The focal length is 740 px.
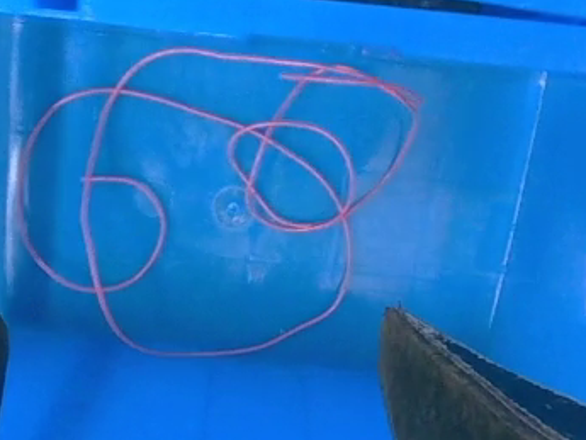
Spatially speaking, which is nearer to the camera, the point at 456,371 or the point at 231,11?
the point at 456,371

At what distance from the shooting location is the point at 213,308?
0.30 metres

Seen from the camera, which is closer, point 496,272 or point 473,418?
point 473,418

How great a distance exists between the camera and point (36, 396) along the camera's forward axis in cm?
25.0

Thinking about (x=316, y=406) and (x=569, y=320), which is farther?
(x=316, y=406)

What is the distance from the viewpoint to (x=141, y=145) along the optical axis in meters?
0.29

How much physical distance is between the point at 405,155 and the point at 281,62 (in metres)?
0.06

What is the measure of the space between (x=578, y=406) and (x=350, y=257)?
204 mm

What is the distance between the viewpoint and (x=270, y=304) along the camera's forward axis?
1.004 ft

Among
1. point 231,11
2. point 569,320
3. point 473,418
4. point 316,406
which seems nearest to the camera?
point 473,418

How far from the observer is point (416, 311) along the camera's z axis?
0.31m

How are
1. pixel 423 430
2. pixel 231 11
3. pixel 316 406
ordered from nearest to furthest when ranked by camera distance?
pixel 423 430
pixel 231 11
pixel 316 406

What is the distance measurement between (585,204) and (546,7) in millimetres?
92

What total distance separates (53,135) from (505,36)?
18.0 centimetres

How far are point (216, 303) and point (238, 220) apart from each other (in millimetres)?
37

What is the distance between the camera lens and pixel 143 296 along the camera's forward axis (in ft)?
0.99

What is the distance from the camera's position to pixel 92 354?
0.953ft

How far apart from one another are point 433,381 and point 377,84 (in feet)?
0.60

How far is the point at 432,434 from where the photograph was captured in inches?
4.79

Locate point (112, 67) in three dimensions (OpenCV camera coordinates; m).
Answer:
(-0.070, -0.059, 0.281)

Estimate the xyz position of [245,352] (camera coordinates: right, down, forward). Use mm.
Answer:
(-21, 56, 308)

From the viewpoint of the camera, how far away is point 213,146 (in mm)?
290

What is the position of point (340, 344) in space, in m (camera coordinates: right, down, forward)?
(0.019, 0.052, 0.311)
